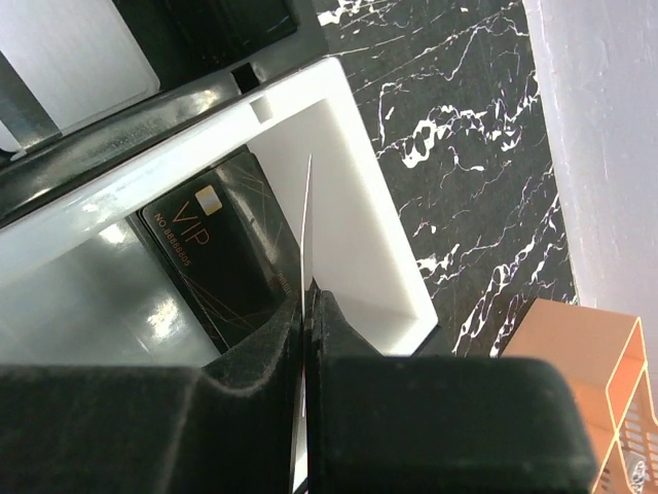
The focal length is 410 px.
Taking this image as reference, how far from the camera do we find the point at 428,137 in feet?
0.934

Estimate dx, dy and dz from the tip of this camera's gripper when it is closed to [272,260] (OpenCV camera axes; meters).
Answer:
(-0.019, -0.012, 0.047)

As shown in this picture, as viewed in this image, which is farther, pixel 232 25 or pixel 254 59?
pixel 232 25

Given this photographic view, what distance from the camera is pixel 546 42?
0.373m

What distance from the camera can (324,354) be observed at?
8.4cm

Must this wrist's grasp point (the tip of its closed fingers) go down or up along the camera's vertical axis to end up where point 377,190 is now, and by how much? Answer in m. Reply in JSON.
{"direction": "up", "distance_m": 0.039}

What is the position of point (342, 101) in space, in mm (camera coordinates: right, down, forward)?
(4, -49, 133)

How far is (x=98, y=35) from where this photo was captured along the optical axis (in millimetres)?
142

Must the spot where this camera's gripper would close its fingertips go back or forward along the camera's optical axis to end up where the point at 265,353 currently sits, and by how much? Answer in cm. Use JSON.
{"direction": "back", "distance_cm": 6.5}

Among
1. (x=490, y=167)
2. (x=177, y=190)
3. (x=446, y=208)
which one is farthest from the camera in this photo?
(x=490, y=167)

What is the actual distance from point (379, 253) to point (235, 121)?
79 millimetres

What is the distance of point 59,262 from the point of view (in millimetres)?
156

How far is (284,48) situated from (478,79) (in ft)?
0.820

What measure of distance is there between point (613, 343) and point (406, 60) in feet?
0.948

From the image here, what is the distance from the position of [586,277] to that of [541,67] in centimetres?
26.4

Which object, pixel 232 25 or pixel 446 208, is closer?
pixel 232 25

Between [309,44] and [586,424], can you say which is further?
[586,424]

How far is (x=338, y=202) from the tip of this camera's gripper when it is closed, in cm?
3.9

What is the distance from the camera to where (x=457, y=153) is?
30.8 cm

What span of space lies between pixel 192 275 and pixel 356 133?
0.304 ft

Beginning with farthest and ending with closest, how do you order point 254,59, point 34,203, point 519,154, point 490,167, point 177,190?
1. point 519,154
2. point 490,167
3. point 177,190
4. point 254,59
5. point 34,203

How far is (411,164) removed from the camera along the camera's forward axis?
27.7 cm

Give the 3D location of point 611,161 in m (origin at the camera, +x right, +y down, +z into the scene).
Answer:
(0.282, -0.090, 0.400)

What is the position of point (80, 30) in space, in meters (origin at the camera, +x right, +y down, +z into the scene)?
(-0.086, -0.076, 0.139)

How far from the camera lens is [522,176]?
0.374 metres

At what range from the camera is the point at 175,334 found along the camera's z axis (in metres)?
0.187
